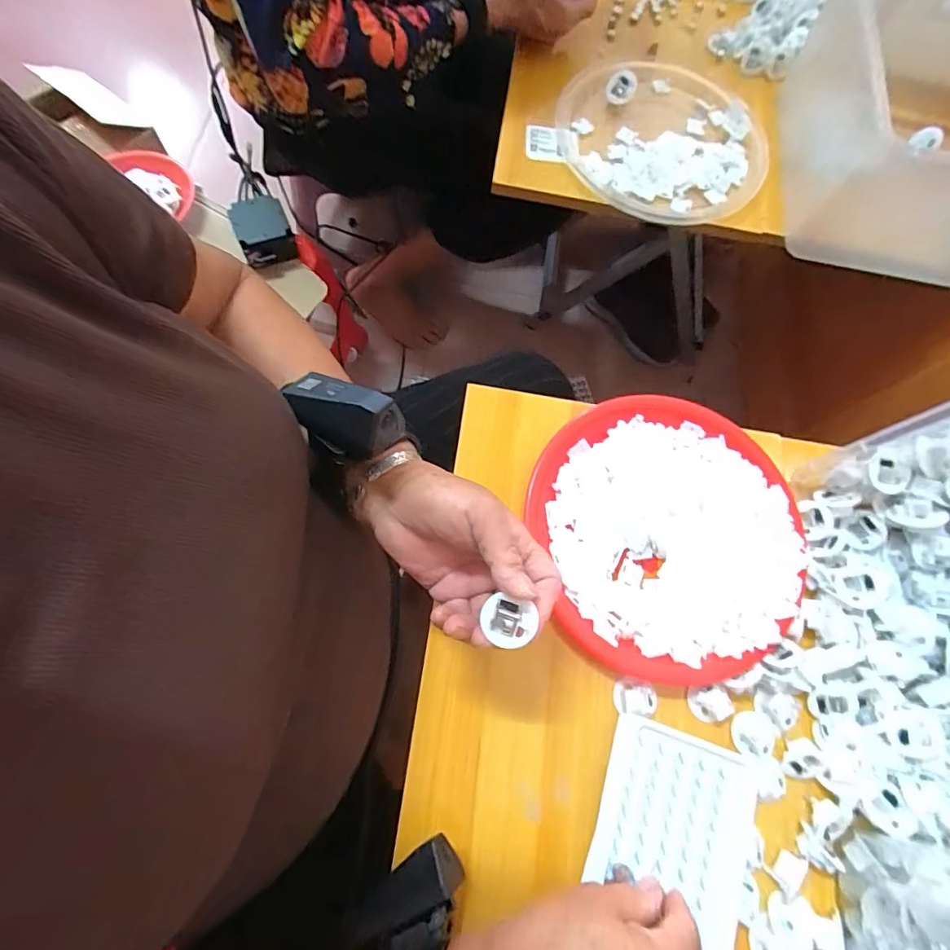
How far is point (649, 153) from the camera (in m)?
0.54
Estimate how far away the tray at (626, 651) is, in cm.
40.4
